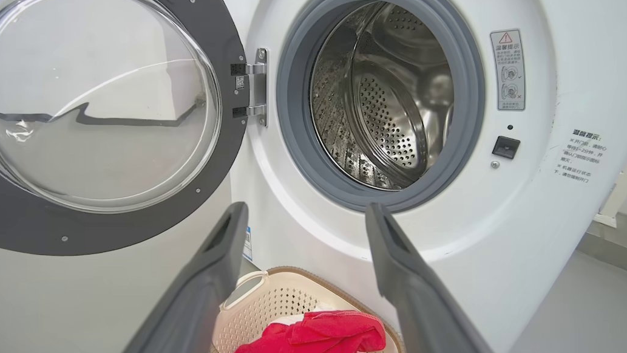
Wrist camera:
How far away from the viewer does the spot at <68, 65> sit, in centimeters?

Estimated at 33.1 centimeters.

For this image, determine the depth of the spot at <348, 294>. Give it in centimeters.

Somewhere near 54.2 centimeters.

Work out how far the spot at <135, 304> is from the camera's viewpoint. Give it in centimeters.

61.9 centimeters, roughly.

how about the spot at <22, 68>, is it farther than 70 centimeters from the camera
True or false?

false

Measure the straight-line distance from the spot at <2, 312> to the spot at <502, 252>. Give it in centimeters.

approx 91.0 centimeters

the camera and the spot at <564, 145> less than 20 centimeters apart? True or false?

false

